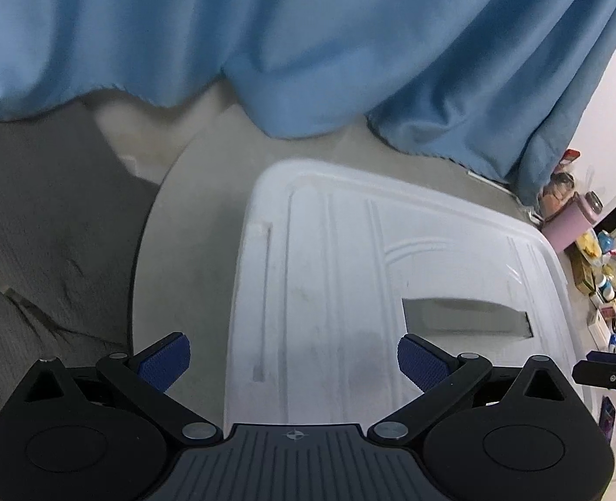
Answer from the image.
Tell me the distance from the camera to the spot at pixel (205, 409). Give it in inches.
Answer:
roughly 10.8 inches
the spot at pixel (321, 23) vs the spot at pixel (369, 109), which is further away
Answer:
the spot at pixel (369, 109)
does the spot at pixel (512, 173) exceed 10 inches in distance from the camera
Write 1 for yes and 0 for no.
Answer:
1
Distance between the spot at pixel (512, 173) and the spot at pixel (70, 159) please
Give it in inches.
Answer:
roughly 41.8 inches
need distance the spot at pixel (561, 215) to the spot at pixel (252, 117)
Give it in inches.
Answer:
roughly 29.5 inches
